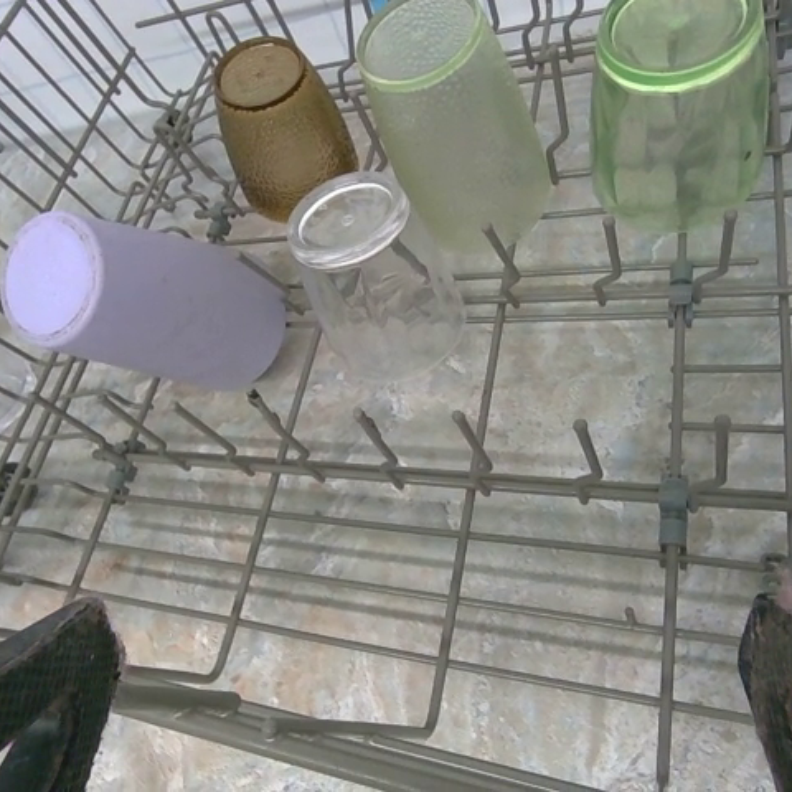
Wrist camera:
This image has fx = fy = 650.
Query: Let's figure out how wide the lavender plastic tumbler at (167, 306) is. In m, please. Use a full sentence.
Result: To grasp the lavender plastic tumbler at (167, 306), the gripper must open about 0.068 m.
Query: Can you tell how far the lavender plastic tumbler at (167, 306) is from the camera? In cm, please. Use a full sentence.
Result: From the lens, the lavender plastic tumbler at (167, 306) is about 30.3 cm away.
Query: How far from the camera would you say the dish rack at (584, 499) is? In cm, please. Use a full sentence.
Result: Seen from the camera, the dish rack at (584, 499) lies at a depth of 27.3 cm.
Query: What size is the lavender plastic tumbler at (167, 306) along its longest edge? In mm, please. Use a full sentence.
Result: Measured along its longest side, the lavender plastic tumbler at (167, 306) is about 143 mm.
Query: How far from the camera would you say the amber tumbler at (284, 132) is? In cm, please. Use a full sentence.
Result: Relative to the camera, the amber tumbler at (284, 132) sits at a depth of 33.4 cm.
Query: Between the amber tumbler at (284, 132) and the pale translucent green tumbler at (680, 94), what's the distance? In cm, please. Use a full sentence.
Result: Taking depth into account, the amber tumbler at (284, 132) and the pale translucent green tumbler at (680, 94) are 19.1 cm apart.
